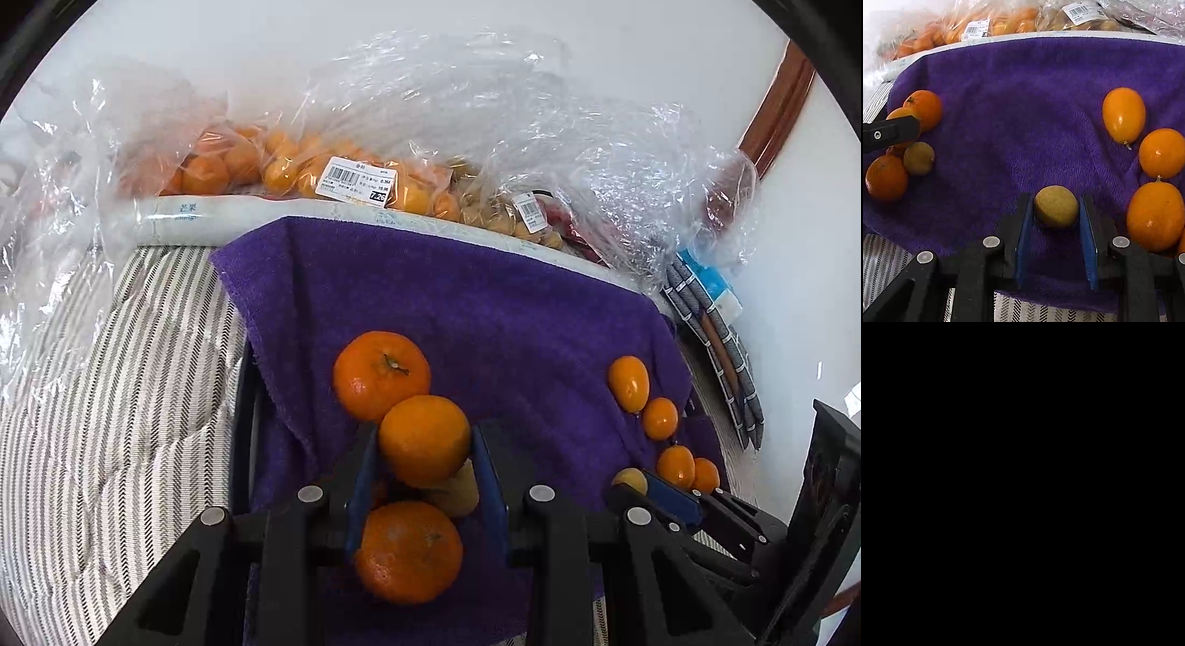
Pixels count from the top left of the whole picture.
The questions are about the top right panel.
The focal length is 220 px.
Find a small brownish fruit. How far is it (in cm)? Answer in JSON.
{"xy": [1056, 206], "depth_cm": 10.9}
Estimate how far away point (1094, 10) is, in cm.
24.1
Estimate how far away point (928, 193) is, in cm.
14.6
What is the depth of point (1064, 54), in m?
0.203
